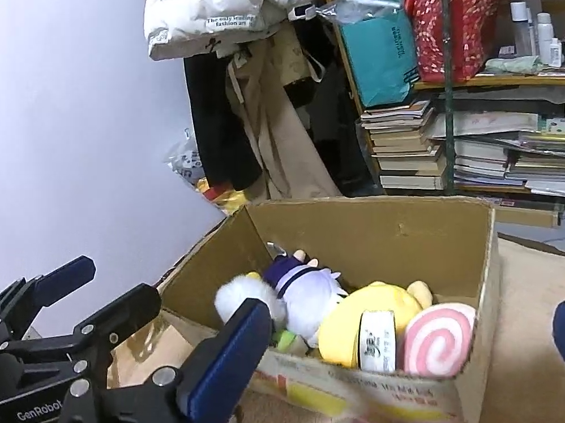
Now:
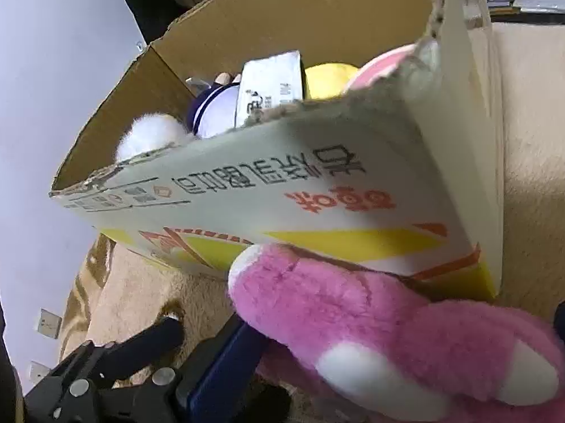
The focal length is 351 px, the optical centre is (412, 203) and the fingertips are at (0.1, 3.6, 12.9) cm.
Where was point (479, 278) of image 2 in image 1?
out of view
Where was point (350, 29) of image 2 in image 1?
[407, 260]
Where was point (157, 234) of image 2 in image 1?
[267, 375]
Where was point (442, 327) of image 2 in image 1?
out of view
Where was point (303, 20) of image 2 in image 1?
[373, 242]
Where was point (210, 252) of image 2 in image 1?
[298, 392]
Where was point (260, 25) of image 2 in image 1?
[339, 231]
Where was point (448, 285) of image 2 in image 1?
out of view
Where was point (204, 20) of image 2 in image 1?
[295, 211]
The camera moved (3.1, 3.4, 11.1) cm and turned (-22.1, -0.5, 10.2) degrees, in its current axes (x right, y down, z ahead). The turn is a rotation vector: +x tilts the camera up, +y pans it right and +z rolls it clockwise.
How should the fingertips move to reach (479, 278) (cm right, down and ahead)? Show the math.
Match in image 1: out of view, so can't triangulate
Depth by eye ≈ 11.2 cm
Right of the camera = (x - centre x) · depth / focal length = (479 - 412) · 11.2 / 351 = 2.1 cm
Down from the camera = (y - centre y) · depth / focal length = (278 - 203) · 11.2 / 351 = 2.4 cm
Offset = (right, down, depth) - fingertips = (2.1, 2.4, 11.2) - (0.1, 3.6, 12.9) = (2.0, -1.2, -1.7) cm
Would closing now pinch that exact spot? maybe
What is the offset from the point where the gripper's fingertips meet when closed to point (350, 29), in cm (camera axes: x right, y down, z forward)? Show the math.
Match in image 1: (407, 260)
Lens distortion: too large to triangulate
Depth by eye ≈ 18.7 cm
Right of the camera ≈ -3.7 cm
Down from the camera ≈ -10.3 cm
Offset = (right, down, depth) - fingertips = (-3.7, -10.3, 18.7) - (0.1, 3.6, 12.9) = (-3.8, -13.9, 5.8) cm
Would closing now pinch that exact spot? no
